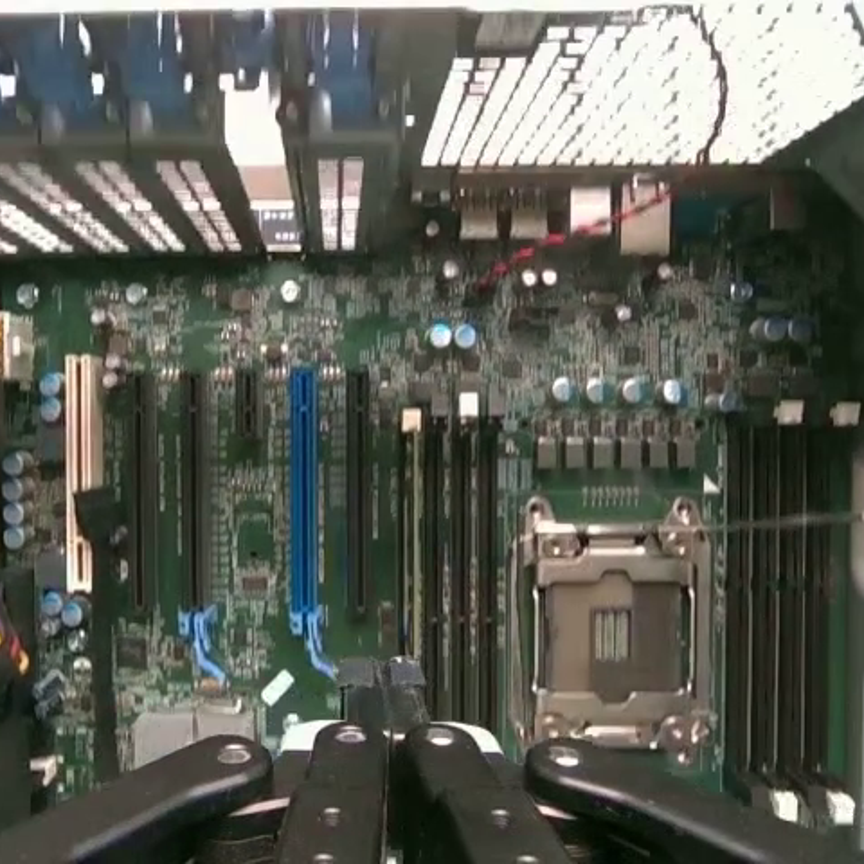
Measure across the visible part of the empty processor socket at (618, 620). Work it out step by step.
True span ≈ 8.3 cm
Edge pixels: (616, 524), (621, 746)
Span in pixels = √((621 − 616)² + (746 − 524)²) = 222 px
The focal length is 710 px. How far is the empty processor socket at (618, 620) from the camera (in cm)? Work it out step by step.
Distance = focal length × true span / span in pixels = 710 × 8.3 / 222 = 26.5 cm
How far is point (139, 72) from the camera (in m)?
0.149
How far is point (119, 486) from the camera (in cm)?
27.1
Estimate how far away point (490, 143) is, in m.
0.214
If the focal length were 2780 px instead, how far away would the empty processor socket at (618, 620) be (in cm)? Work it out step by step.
Distance = focal length × true span / span in pixels = 2780 × 8.3 / 222 = 103.9 cm
